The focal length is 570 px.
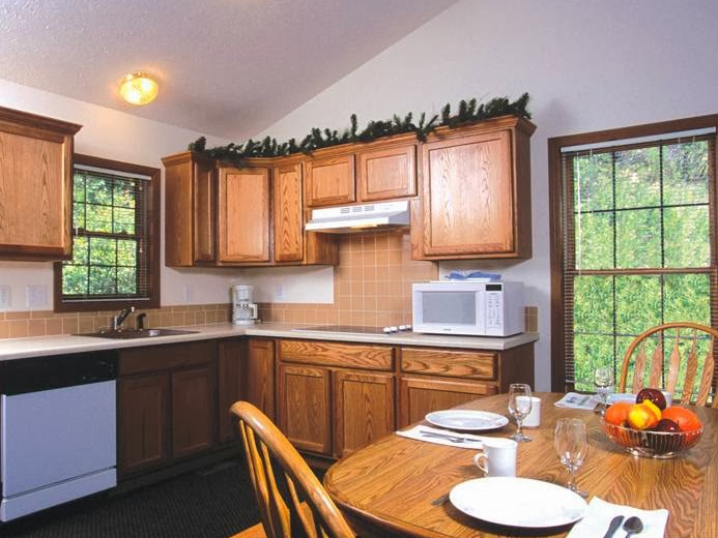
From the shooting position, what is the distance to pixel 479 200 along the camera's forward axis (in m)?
3.25

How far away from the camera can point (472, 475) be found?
125cm

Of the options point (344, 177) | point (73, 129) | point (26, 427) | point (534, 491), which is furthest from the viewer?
point (344, 177)

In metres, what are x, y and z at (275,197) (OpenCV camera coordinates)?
(-0.60, -0.52, 4.05)

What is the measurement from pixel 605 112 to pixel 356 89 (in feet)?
5.68

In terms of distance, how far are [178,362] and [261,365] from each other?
1.93 ft

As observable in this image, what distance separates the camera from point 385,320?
396 cm

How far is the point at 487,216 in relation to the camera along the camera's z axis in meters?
3.23

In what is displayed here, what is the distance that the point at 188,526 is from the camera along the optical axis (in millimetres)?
2692

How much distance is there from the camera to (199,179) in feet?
13.0

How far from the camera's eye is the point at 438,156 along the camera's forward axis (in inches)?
133

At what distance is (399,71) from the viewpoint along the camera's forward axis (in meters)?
3.97

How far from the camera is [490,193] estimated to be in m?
3.21

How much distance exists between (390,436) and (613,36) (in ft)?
9.05

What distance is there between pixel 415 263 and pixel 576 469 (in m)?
2.68

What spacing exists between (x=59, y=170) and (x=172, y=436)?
1650 millimetres

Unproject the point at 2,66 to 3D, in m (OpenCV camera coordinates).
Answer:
(-1.97, -1.12, 3.07)

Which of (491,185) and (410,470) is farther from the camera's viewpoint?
(491,185)

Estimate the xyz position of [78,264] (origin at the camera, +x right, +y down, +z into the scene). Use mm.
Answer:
(-1795, -30, 3562)

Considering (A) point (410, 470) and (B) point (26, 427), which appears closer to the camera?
(A) point (410, 470)

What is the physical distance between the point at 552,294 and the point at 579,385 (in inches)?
21.6

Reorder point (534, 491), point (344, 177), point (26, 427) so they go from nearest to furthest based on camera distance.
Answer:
point (534, 491) → point (26, 427) → point (344, 177)

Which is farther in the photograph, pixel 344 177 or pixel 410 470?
pixel 344 177
